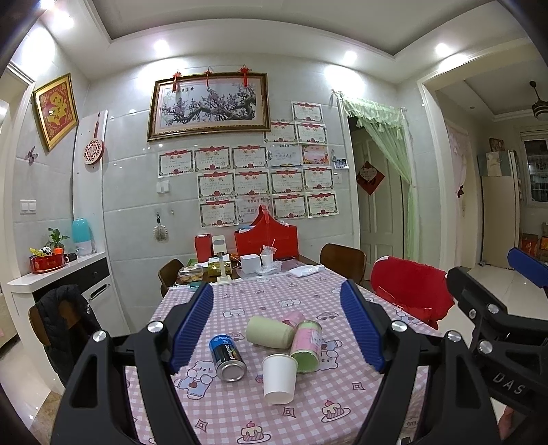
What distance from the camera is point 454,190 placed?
170.6 centimetres

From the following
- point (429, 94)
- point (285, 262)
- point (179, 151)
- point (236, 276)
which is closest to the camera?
point (236, 276)

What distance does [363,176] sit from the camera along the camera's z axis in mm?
2507

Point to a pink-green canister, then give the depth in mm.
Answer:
(307, 346), 395 mm

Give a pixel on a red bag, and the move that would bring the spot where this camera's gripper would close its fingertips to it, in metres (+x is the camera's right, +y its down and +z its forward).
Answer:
(266,240), offset (-0.064, 0.040, 1.260)

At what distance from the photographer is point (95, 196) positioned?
4.004 ft

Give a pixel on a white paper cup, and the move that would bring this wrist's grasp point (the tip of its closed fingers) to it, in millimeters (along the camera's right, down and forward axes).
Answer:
[280,378], offset (7, 237, 184)

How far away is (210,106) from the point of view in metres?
1.413

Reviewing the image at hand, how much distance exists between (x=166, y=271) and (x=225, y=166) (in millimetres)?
866

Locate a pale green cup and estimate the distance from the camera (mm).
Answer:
[270, 332], 474 mm

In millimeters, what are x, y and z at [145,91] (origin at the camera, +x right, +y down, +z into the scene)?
(-1112, -1161, 1256)

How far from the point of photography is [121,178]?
1292 mm

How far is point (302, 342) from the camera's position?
410 millimetres

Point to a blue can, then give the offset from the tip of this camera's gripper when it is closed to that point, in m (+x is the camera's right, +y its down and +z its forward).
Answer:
(227,358), offset (-0.100, 0.230, 0.237)

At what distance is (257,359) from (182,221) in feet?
4.096

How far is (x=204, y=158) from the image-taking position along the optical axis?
1.455 metres

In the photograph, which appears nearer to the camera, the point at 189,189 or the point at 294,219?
the point at 189,189

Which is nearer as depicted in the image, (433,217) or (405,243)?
(433,217)

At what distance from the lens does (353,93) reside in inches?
69.36

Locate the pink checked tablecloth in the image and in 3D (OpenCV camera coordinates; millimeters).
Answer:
(240,404), at (-69, 337, 298)

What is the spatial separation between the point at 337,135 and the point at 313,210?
733 millimetres

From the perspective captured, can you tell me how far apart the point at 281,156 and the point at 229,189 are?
48.1 cm

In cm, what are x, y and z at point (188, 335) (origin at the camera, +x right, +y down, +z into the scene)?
(-3.8, 4.6, 7.8)
